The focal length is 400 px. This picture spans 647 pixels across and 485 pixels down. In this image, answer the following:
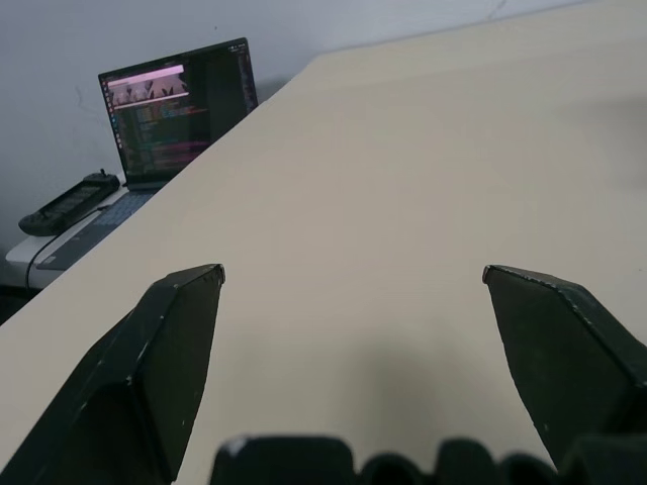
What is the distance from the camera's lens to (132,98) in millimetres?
799

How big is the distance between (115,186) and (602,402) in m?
0.90

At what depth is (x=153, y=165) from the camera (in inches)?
33.41

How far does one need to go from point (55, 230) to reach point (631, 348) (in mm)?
838

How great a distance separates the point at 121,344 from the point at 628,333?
83mm

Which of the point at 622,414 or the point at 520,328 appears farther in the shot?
the point at 520,328

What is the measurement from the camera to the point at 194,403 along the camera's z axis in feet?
0.27

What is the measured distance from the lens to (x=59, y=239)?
27.96 inches

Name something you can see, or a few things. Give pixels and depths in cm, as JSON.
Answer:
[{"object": "dark handheld controller", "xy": [72, 201], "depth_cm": 76.3}]

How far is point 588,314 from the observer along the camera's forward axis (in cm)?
6.9

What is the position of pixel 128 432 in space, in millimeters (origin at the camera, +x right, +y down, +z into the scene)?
(-31, 30, 62)

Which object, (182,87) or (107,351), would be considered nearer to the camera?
(107,351)

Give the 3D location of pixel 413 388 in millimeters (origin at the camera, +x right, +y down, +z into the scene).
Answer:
(25, 40, 110)

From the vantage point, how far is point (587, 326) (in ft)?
0.22

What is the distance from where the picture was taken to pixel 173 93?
0.78 meters

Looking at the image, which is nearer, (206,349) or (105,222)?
(206,349)

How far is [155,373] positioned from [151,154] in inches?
34.30

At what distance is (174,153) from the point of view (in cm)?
82.9
